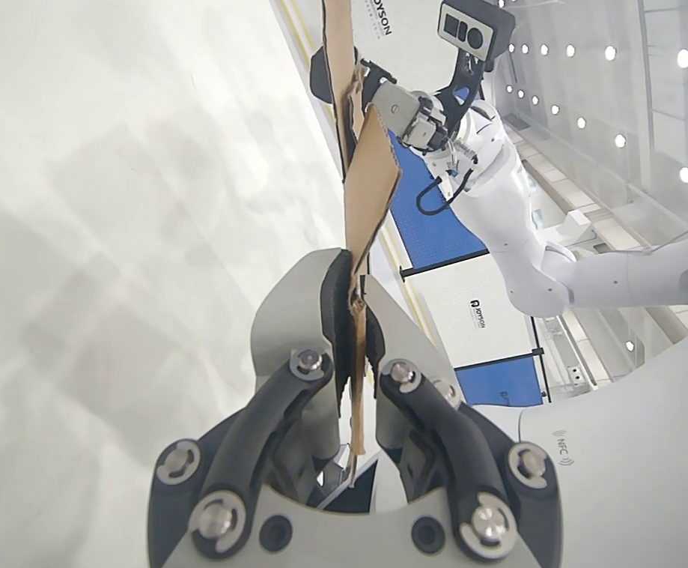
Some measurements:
* **pixel <14, 403> depth (from camera):** 15 centimeters
* **pixel <613, 36> depth (from camera):** 480 centimeters
* **pixel <9, 516> depth (from camera):** 14 centimeters
